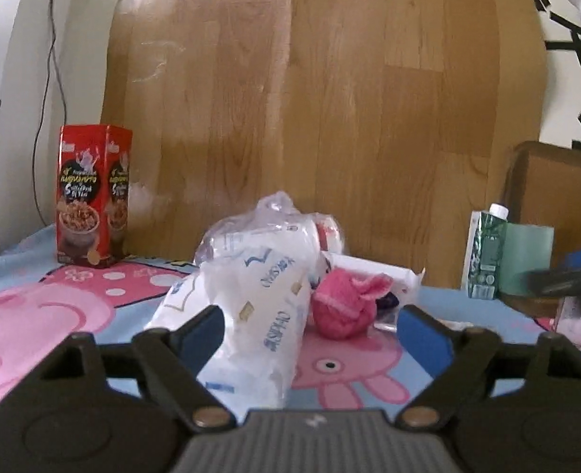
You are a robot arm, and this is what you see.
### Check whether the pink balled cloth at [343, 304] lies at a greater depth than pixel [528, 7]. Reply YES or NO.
NO

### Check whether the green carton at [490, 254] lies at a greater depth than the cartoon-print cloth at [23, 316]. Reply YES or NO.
YES

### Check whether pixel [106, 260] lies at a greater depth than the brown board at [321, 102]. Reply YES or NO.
NO

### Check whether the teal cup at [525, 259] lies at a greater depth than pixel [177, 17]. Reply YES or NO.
NO

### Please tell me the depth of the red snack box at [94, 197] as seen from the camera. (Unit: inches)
16.3 in

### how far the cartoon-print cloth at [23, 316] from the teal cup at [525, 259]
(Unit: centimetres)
60.9 cm

